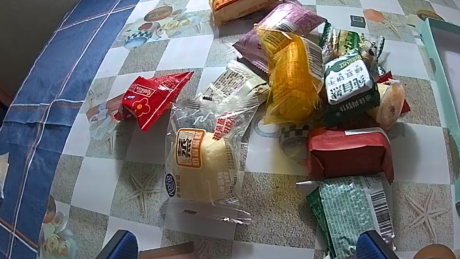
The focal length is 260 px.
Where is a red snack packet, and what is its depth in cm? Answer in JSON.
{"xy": [362, 150], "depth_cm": 17.4}
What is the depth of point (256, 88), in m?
0.24
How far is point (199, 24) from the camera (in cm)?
32.6
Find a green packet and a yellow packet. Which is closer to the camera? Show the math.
Green packet: pixel (346, 206), depth ≈ 17.4 cm
Yellow packet: pixel (294, 59), depth ≈ 21.0 cm
Comparison: 17.4 < 21.0
Closer: green packet
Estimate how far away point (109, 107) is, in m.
0.29
